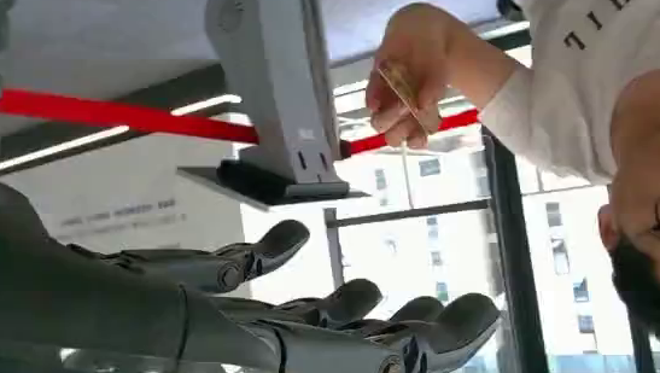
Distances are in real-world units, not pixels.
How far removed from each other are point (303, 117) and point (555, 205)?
271.0 cm

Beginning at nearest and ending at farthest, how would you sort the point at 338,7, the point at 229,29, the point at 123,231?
the point at 229,29, the point at 338,7, the point at 123,231

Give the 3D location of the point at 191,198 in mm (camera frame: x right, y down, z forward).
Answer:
(-930, 80, 3566)

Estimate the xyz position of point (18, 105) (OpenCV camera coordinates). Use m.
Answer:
(-0.516, -0.135, 0.883)

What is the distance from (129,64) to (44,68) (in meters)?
0.47

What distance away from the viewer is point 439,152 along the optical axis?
3949 mm

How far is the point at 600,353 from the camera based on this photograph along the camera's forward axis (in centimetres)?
345.1

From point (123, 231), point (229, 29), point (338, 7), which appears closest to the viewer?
point (229, 29)

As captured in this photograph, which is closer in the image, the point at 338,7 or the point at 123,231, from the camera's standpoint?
the point at 338,7

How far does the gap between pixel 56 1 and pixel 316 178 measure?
174.3cm

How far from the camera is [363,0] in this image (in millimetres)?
2812

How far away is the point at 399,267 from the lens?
4.15m

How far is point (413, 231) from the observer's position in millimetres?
4082

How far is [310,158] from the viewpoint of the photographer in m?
1.39

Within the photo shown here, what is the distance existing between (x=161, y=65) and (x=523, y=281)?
9.282ft

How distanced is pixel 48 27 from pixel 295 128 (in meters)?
1.89

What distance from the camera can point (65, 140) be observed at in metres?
4.21

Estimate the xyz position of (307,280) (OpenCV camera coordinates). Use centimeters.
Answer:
(-16.3, 69.2, 386.9)

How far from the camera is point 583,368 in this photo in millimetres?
3501

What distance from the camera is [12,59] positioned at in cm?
293.5

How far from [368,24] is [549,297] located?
2236 mm

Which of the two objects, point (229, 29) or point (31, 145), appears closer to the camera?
point (229, 29)
